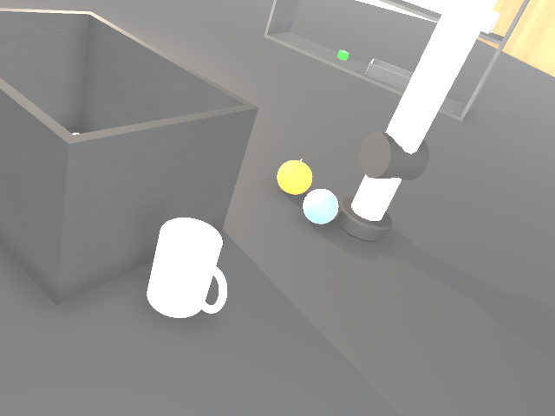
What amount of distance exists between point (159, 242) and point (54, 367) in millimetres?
175

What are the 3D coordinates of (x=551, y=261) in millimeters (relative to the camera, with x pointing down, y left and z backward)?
(115, -587, -1057)

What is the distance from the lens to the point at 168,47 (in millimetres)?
1529

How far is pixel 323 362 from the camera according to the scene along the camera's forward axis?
0.612 metres

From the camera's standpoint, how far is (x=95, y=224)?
0.532m

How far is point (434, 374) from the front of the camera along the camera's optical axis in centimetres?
65.8

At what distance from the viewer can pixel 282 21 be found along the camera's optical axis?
2105 millimetres

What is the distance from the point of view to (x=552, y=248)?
1.116m

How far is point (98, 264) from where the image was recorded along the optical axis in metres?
0.575

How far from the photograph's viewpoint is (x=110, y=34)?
2.602 ft

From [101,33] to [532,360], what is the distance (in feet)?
2.888

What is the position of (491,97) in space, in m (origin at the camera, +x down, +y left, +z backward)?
(-0.536, -1.031, -2.361)

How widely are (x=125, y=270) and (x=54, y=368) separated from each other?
0.167m

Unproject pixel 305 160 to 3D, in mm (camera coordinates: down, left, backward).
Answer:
(-110, -64, -1111)

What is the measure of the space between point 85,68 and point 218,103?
1.084 ft

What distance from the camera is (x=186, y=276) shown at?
56.0 centimetres
